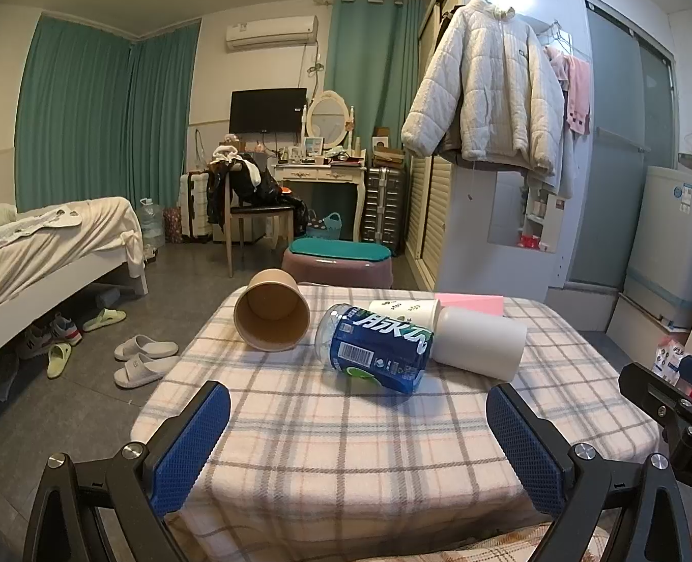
(1) Looking at this photo, what's the depth of the spot at pixel (137, 454) (inches)? Leave out the unit.
Solution: 2.4
(2) which of the spot at pixel (348, 128) and the spot at pixel (494, 157) does the camera see from farther away
Solution: spot at pixel (348, 128)
(3) What's the range from the camera to the spot at pixel (426, 284) (inches)? Leave out the unit.
Solution: 68.5
(4) Can you tell how far the spot at pixel (466, 530) is from the camera (inches)? Leave out the unit.
Solution: 7.7
(5) How far does the camera sit from the spot at pixel (485, 423) (inches)? Leave out the unit.
Solution: 10.2
(6) What's the range from the camera to the spot at pixel (251, 160) (inches)? Leave out the unit.
Solution: 79.3
